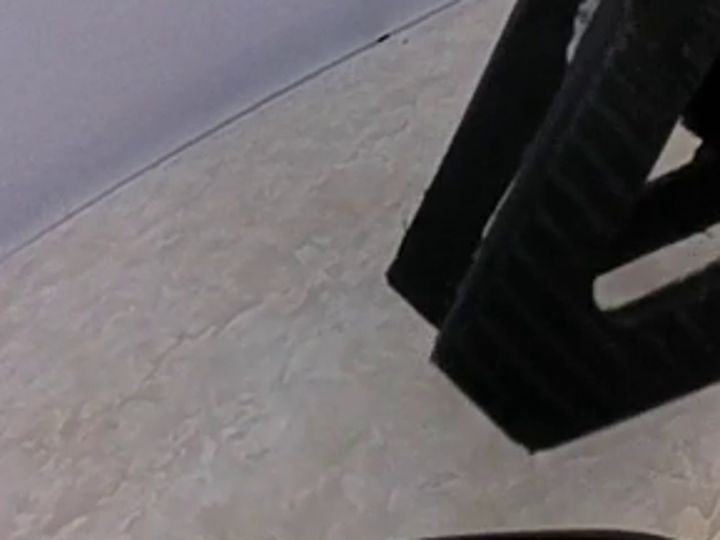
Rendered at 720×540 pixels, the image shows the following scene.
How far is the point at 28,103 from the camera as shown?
0.63m

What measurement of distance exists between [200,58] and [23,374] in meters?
0.30

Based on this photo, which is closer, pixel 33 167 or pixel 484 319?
pixel 484 319

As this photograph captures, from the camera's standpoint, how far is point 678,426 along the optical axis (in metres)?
0.34

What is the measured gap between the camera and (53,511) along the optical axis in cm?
41.1

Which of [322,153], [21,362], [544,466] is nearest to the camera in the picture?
[544,466]

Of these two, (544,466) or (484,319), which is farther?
(544,466)

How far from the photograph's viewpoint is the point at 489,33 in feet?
2.21

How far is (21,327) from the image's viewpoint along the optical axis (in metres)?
0.55

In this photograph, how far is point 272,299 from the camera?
0.49 meters

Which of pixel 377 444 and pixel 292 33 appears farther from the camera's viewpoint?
pixel 292 33

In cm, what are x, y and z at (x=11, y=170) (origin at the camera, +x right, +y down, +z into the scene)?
(-26.9, -7.4, 63.9)

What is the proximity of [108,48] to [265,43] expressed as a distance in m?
0.13

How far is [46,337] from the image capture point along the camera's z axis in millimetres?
527

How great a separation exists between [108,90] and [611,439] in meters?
0.48

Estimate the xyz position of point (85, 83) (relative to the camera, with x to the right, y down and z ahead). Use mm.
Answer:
(-212, -140, 645)

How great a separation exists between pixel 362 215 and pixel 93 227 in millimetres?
212

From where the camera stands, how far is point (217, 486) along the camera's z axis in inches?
15.50

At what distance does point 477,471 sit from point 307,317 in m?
0.14

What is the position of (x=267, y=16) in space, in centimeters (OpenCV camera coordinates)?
(-7.9, -20.6, 70.0)

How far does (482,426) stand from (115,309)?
257 millimetres

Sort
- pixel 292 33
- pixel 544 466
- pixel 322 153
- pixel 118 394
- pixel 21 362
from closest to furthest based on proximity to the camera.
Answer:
pixel 544 466 < pixel 118 394 < pixel 21 362 < pixel 322 153 < pixel 292 33

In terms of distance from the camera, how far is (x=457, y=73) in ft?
2.07
